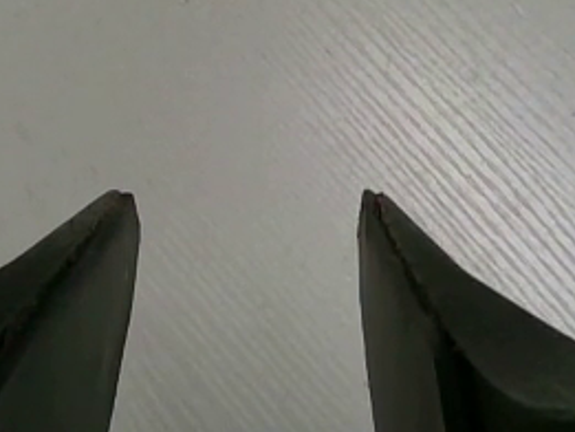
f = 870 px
[request] how much further is point (239, 243) than point (534, 331) from the cam
[reply] approx. 0.228 m
[request] What distance separates point (534, 104) from the camera?
[reply] approx. 0.310 m
[request] Depth to point (276, 184), please.
[reply] approx. 0.320 m
[request] Is it point (53, 402) or point (494, 177) that's farther from the camera?
[reply] point (494, 177)
[request] If I drew a straight line from point (534, 331) to point (239, 243), how long would it be?
[reply] approx. 0.232 m
[request] Distance from camera to point (527, 239): does it exceed 0.1 m? Reply YES or NO.
[reply] YES
[request] Estimate the distance that separates point (534, 104) and point (53, 402).
[reply] approx. 0.248 m
